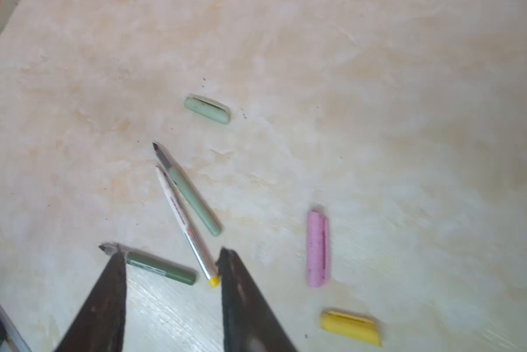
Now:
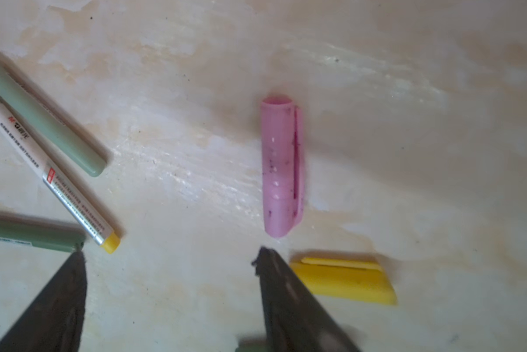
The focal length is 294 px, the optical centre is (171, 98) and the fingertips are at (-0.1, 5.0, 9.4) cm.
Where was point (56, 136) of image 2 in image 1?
[199, 210]
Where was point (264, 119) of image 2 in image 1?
[308, 219]
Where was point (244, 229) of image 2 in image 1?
[294, 285]
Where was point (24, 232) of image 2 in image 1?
[159, 266]
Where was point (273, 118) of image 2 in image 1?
[313, 218]
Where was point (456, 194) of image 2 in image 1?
[409, 282]
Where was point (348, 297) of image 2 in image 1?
[354, 338]
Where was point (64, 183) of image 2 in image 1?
[194, 240]
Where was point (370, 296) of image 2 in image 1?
[365, 336]
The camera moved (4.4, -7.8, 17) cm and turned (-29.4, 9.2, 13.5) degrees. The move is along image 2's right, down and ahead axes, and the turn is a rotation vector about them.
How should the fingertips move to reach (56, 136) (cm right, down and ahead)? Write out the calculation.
Match in image 1: (199, 210)
Lens distortion: small
Corrected for the turn = (199, 210) rotated by (29.4, -9.2, -13.5) degrees = (157, 51)
Parallax in x = 157 - 56 = 101 px
Pixels from centre = 157 - 171 = -14 px
Depth = (focal length · move right - pixels from centre · move ahead) / parallax = (294 · 4.4 - (-14) · 17) / 101 = (1293.6 - (-238)) / 101 = 1531.6 / 101 = 15.2 cm
Right of the camera = (x - centre x) · depth / focal length = (56 - 171) · 15.2 / 294 = -5.9 cm
Down from the camera = (y - centre y) · depth / focal length = (136 - 98) · 15.2 / 294 = 2.0 cm
From the fingertips = (right, down, depth) - fingertips = (-5.9, 2.0, 15.2) - (-0.1, 5.0, 9.4) = (-5.8, -3.0, 5.8) cm
If I closed now, would that point be between the fingertips? no
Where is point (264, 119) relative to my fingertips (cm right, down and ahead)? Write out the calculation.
Match in image 1: (308, 219)
Lens distortion: small, but non-square pixels can throw off triangulation
Depth ≈ 12.4 cm
Right of the camera = (x - centre x) · depth / focal length = (264 - 171) · 12.4 / 294 = 3.9 cm
Down from the camera = (y - centre y) · depth / focal length = (119 - 98) · 12.4 / 294 = 0.9 cm
From the fingertips = (right, down, depth) - fingertips = (3.9, 0.9, 12.4) - (-0.1, 5.0, 9.4) = (4.0, -4.1, 3.0) cm
If I closed now, would that point be between the fingertips? no
